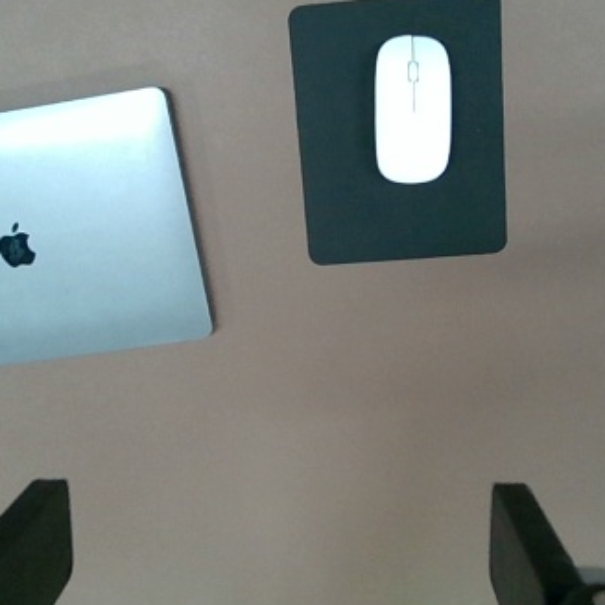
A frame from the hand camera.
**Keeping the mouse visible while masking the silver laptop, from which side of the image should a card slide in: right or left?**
left

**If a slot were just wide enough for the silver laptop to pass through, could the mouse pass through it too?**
yes

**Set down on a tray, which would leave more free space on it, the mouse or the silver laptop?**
the mouse

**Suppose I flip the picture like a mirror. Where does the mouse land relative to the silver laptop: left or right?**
left

